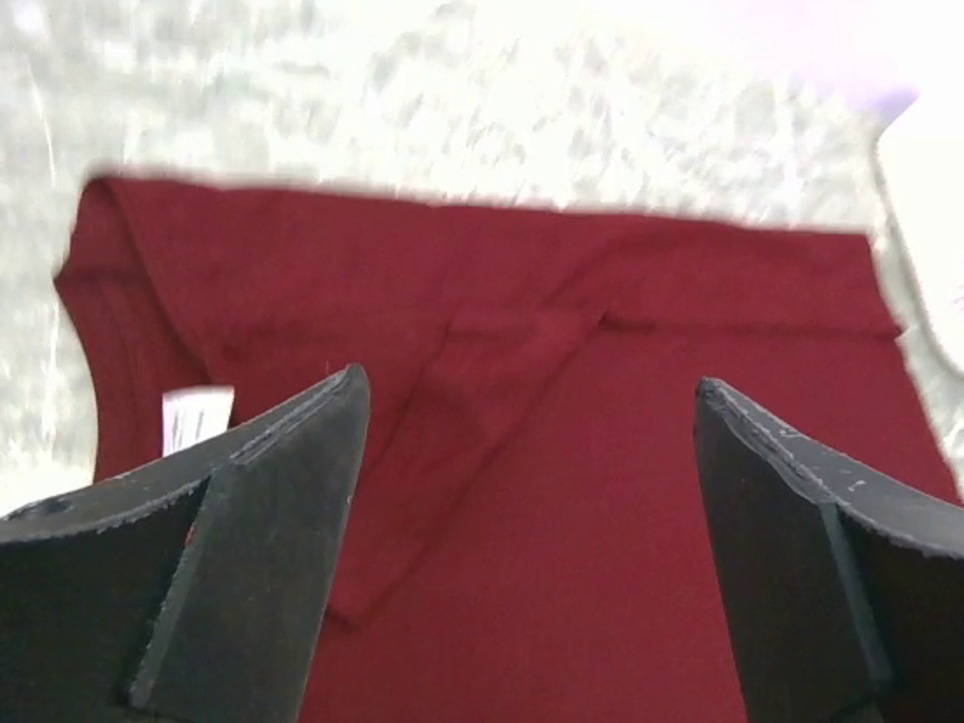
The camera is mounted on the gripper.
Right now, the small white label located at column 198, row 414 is 22 centimetres from the gripper tips.
